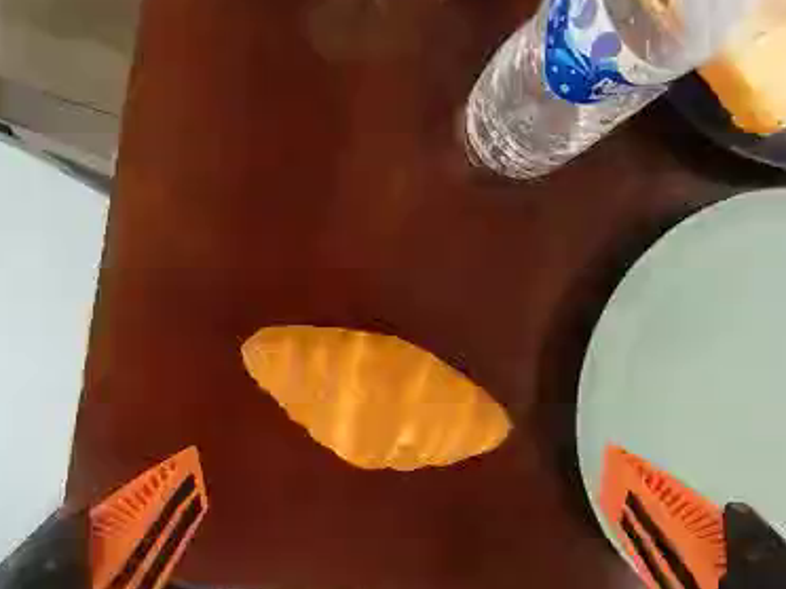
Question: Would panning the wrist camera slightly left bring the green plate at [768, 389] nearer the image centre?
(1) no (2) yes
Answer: (1)

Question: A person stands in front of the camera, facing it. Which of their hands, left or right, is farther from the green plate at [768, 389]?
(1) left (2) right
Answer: (2)

